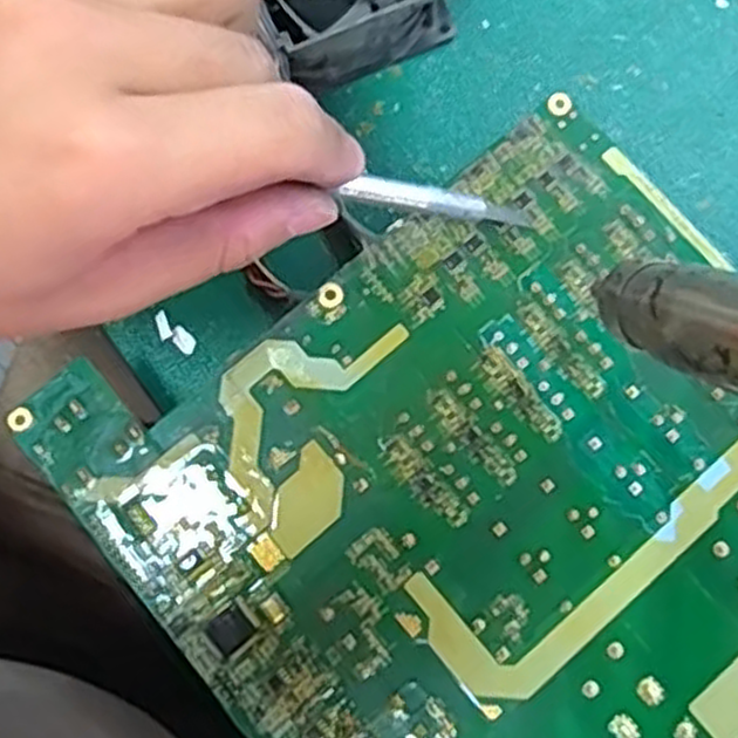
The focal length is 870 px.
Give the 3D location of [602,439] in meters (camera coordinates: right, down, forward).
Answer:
(0.070, 0.021, 0.255)

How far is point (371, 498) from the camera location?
25.8cm

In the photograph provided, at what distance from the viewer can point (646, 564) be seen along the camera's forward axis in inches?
9.82

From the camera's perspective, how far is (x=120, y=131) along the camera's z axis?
15.8cm

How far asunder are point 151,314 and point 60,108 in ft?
0.496

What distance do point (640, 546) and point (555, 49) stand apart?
0.180m

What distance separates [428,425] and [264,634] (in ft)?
0.246

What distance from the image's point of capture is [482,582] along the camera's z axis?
9.97 inches

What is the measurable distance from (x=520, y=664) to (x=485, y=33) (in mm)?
217

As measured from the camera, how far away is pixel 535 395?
258 millimetres

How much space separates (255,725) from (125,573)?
0.056 meters

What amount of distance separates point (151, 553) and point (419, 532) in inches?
3.06

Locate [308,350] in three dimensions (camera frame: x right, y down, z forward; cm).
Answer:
(-1.8, -0.6, 26.5)

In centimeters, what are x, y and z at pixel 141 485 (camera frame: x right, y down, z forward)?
(-6.6, 3.3, 26.2)

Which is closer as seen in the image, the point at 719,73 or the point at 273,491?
the point at 273,491

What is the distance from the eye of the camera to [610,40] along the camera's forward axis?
0.308m

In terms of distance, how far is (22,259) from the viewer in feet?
0.551

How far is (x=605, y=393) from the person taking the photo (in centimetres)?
25.7

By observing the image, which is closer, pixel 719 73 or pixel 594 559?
pixel 594 559

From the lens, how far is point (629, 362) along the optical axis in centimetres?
25.8

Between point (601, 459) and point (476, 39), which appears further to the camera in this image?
point (476, 39)
